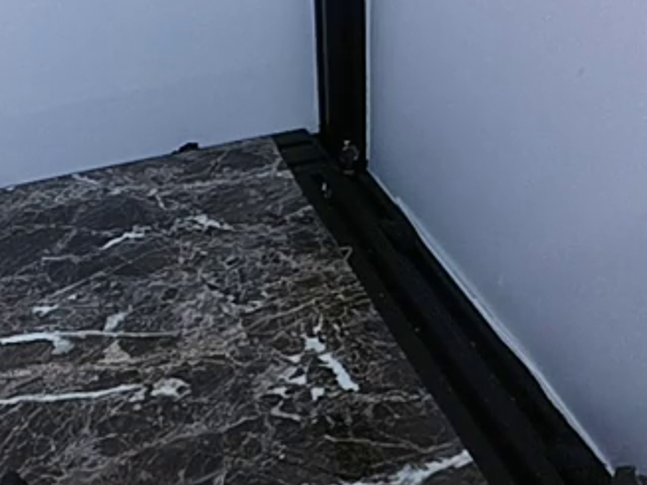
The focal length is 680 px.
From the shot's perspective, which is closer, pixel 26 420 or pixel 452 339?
pixel 26 420

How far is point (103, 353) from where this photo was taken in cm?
30.8

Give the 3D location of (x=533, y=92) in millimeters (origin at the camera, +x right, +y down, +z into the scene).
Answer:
(96, -67, 293)

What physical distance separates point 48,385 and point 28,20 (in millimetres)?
255

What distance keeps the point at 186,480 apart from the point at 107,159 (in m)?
0.300

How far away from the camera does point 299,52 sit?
49.1 cm

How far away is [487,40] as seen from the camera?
318 mm

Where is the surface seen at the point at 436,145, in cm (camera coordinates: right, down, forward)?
(6.8, -5.8, 40.4)

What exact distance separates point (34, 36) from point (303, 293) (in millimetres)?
259

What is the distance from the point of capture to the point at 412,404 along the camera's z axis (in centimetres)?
27.9

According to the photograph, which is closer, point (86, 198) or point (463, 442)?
point (463, 442)

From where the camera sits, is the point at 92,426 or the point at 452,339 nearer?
the point at 92,426

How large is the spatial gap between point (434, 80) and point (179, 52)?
0.189 metres

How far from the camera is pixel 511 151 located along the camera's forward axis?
32.4 cm

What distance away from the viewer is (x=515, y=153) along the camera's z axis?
0.322 meters

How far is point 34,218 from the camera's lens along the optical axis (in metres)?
0.404

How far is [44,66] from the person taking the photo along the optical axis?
43.0 centimetres

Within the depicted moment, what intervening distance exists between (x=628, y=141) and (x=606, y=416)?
130mm

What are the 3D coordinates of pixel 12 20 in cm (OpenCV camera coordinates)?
(-20.9, -14.5, 40.5)

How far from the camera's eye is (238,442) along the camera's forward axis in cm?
26.5

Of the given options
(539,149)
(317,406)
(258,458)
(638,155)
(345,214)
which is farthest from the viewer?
(345,214)

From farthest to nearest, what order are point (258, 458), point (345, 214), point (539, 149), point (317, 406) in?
point (345, 214)
point (539, 149)
point (317, 406)
point (258, 458)

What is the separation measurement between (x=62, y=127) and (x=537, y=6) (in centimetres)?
33.8
